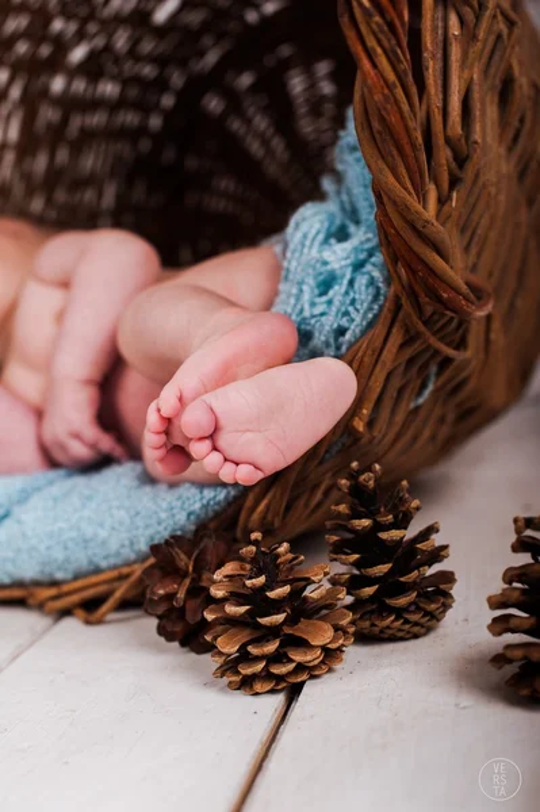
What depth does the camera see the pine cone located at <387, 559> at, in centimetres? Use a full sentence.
The pine cone located at <387, 559> is at a depth of 57.1 centimetres.
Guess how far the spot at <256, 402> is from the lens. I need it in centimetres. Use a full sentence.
From where the picture was taken, the spot at <256, 402> is about 57.2 centimetres away.
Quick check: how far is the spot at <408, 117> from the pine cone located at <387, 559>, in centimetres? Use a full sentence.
The distance of the spot at <408, 117> from the pine cone located at <387, 559> is about 17.3 centimetres.
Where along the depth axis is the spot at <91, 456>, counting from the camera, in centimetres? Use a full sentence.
Seen from the camera, the spot at <91, 456> lies at a depth of 73.9 centimetres.
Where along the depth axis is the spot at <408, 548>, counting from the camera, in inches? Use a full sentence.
The spot at <408, 548> has a depth from the camera of 22.5 inches.
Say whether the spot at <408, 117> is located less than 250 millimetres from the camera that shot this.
no
